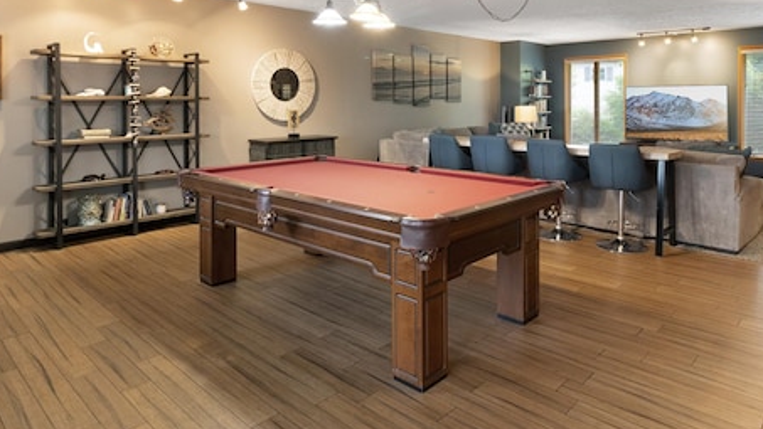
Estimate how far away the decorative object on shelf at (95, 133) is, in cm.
512.1
